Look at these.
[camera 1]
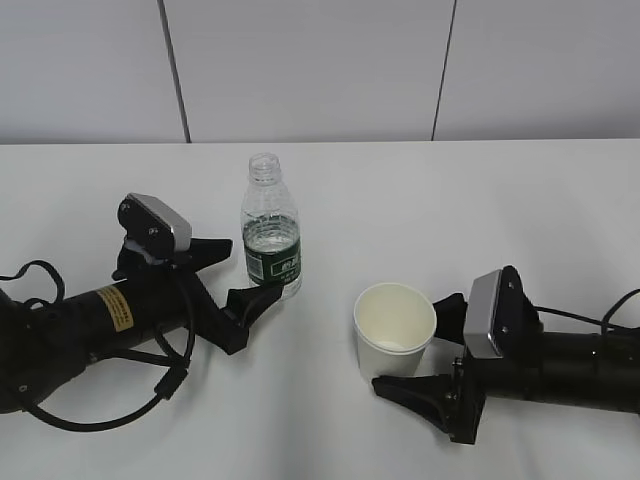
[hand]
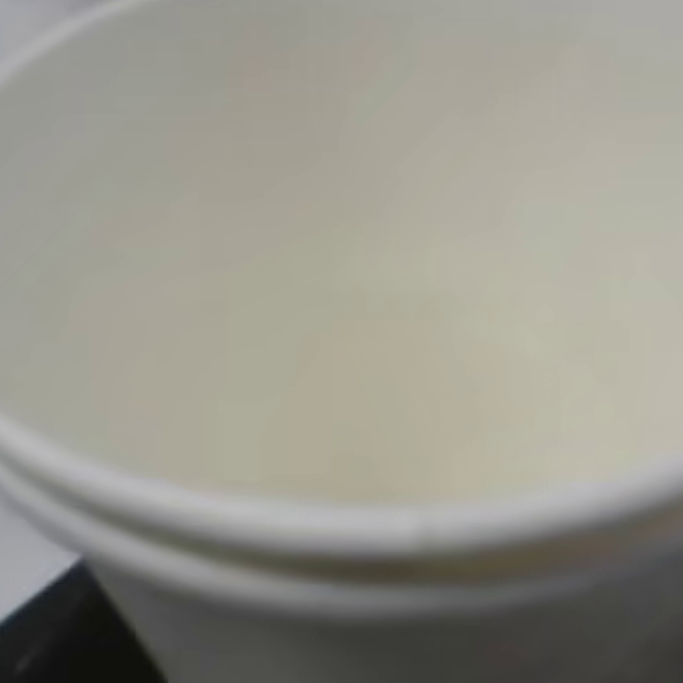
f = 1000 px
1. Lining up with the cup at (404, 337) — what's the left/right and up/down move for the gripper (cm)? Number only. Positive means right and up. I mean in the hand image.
(-0.6, +2.5)
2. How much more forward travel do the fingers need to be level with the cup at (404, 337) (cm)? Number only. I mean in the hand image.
2.1
